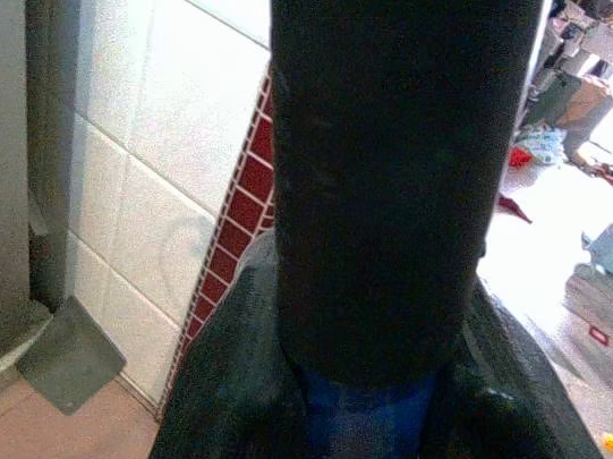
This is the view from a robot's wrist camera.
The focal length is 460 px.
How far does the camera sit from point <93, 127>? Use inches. 25.8 inches.
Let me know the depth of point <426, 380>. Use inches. 2.5 inches.
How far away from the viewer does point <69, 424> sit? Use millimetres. 805 millimetres.
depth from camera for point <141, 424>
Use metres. 0.838 metres.
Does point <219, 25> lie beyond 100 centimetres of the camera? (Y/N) N.
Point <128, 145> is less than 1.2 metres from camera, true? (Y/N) Y.
